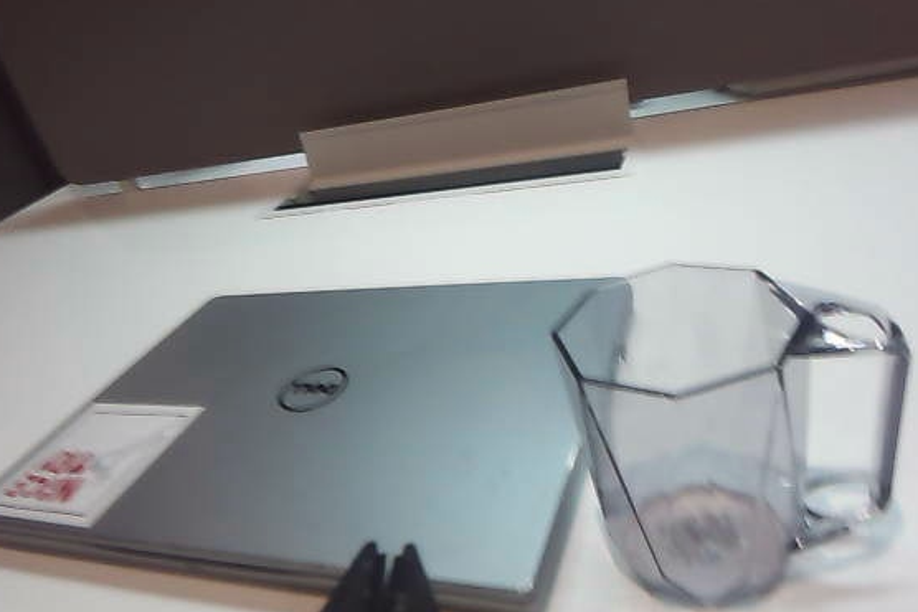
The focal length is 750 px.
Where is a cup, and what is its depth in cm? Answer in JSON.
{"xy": [689, 360], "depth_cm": 29.8}
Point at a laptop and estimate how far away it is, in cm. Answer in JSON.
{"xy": [293, 429], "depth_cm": 39.5}
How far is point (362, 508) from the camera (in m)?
0.330
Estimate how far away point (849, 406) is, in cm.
33.8
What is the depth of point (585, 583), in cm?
29.0
